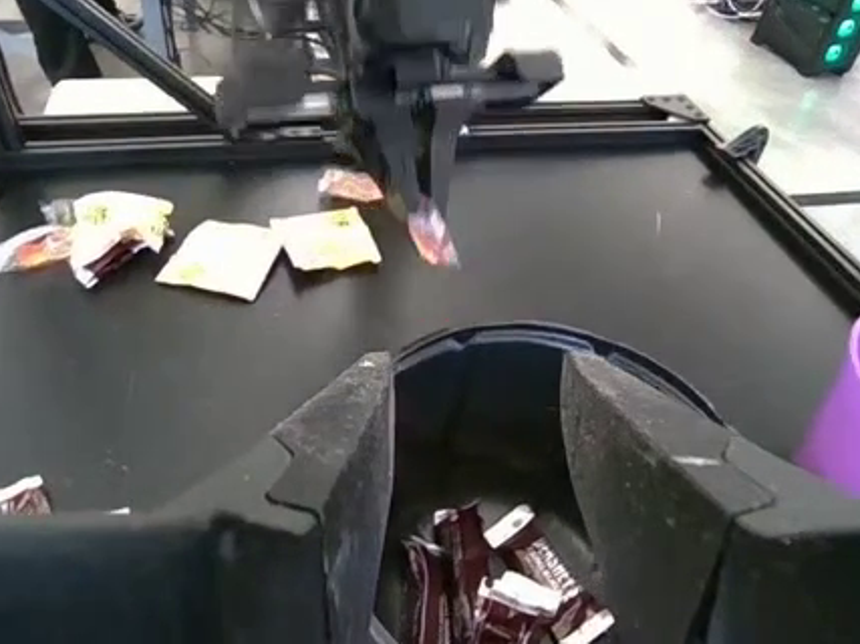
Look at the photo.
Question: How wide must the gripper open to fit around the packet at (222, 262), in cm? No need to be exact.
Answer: around 8 centimeters

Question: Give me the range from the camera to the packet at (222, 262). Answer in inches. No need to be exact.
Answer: around 21 inches

